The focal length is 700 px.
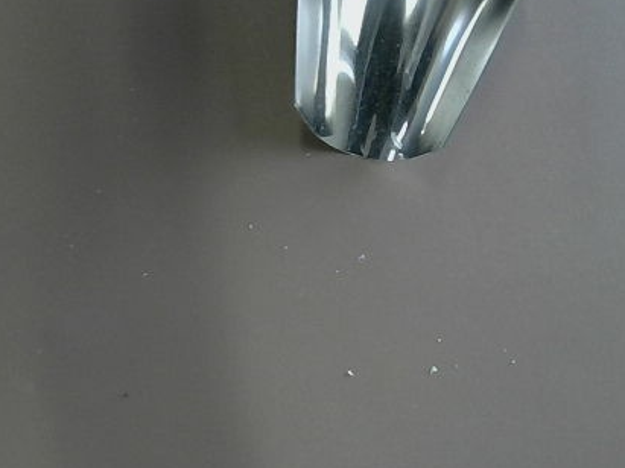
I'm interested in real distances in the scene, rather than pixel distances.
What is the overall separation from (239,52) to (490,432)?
21.4 cm

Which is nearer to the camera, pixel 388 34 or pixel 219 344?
pixel 388 34

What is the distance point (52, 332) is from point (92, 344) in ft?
0.063

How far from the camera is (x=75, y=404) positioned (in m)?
0.335

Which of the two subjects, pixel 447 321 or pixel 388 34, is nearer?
pixel 388 34

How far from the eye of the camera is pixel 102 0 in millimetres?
321

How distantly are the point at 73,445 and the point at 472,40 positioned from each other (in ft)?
0.857

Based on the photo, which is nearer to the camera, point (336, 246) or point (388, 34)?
point (388, 34)

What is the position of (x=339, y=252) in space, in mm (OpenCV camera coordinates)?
(13, 9, 330)

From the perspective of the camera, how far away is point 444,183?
12.88 inches

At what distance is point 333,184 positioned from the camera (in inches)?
12.90

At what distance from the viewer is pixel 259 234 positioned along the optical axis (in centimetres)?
32.9

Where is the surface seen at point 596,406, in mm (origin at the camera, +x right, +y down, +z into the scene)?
(136, 82, 335)

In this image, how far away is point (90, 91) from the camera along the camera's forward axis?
324mm

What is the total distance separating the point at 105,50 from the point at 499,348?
230mm

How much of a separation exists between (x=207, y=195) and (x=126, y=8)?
9.3cm

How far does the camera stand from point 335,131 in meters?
0.312

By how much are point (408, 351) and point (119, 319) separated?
5.37 inches

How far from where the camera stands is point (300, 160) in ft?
1.072

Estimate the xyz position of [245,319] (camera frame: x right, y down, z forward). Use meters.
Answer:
(-0.031, 0.040, 0.332)

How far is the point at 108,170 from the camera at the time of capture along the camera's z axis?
32.7 cm
